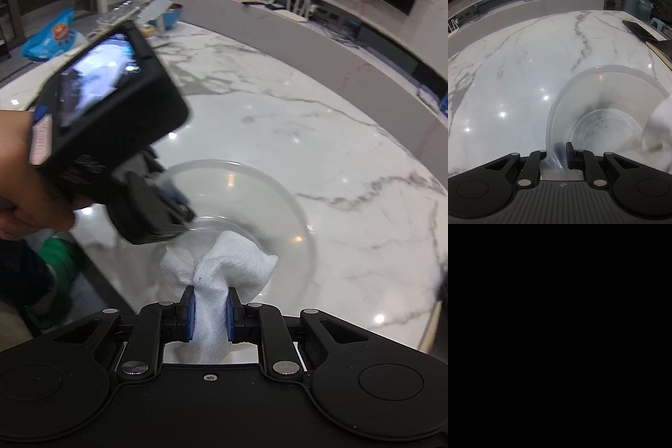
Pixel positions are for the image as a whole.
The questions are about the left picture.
Input: Depth-wise, which is further back, the point at (290, 250) or the bunched cloth at (223, 266)?
Output: point at (290, 250)
Input: How far does the point at (370, 130) sit from the bunched cloth at (223, 266) (inches)? Number only.
Output: 19.1
Input: Can you tell how far the point at (364, 36) is from the camera (inches)? Number only.
Output: 43.1
Input: How far back from the lens is the point at (190, 45) (inches)? Number only.
Output: 19.9
Input: I want the depth gap: how far behind the point at (112, 52) is the point at (180, 43) (inches)? Number only.
Output: 16.1
Input: How far is the point at (110, 97) from where the picture was taken (inches)? Number only.
Output: 3.4
Input: Could you estimate how far the point at (370, 130) is from the camera (inches)? Number only.
Output: 17.5
